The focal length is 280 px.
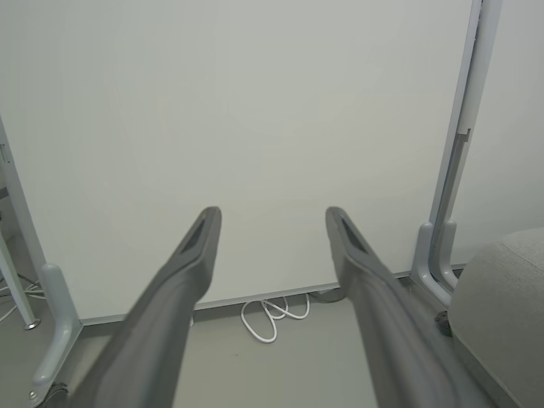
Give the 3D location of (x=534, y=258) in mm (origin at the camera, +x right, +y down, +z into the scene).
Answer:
(446, 94, 443)

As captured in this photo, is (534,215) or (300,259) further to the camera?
(534,215)

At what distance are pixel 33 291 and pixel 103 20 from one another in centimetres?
83.6

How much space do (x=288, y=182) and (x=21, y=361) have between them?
77.8cm

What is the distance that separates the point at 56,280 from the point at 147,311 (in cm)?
74.2

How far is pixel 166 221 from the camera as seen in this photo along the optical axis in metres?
0.633

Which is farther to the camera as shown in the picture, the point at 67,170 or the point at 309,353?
the point at 309,353

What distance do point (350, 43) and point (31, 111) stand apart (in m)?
0.626

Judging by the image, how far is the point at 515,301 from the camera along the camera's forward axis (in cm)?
43.8

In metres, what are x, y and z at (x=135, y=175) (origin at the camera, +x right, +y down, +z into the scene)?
(-0.281, -0.059, 0.582)

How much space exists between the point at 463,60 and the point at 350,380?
77.7cm

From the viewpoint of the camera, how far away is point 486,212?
80.3 cm

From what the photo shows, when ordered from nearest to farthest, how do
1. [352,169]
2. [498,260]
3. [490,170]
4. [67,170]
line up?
1. [498,260]
2. [67,170]
3. [352,169]
4. [490,170]

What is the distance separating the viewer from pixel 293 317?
0.784 meters

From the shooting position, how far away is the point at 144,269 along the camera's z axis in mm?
670

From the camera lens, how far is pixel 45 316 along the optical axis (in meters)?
0.809

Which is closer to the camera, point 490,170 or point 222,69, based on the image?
point 222,69

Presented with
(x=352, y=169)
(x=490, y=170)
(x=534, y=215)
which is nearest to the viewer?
(x=352, y=169)

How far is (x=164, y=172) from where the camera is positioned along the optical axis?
589 mm

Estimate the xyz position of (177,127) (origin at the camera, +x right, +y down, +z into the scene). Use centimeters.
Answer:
(-18.8, -15.5, 55.9)

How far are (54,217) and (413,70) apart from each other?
84.1 cm

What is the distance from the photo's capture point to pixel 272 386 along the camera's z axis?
0.609 m

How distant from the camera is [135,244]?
2.106 feet
